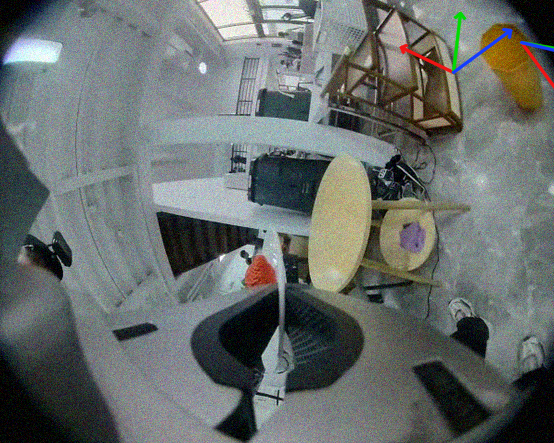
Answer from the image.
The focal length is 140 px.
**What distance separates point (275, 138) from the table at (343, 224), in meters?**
0.83 metres.

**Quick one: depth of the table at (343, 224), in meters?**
0.42 metres.

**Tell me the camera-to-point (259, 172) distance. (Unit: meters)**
1.37 metres.

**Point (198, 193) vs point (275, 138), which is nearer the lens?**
Point (275, 138).

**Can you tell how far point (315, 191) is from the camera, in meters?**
1.37 metres.

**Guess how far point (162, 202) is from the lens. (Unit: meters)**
1.58 metres.

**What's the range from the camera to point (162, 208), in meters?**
1.51 metres.

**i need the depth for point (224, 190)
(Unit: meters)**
2.43 metres.

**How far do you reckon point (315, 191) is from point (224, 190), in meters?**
1.75 metres.

